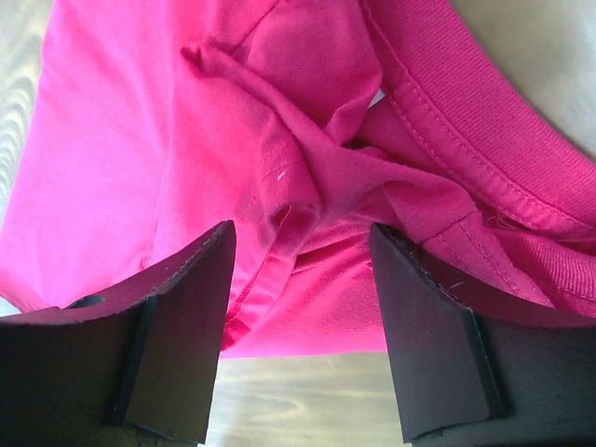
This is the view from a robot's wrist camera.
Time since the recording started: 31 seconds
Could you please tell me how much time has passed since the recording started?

31 seconds

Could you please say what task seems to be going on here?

A gripper seems to be handling a crumpled garment, perhaps to straighten or fold it.

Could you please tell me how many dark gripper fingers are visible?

Two fingers

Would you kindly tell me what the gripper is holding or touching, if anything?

The gripper's open fingers are at the bright pink fabric, but they don't clearly have a hold on it.

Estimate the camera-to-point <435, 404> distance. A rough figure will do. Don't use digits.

seventy-six millimetres

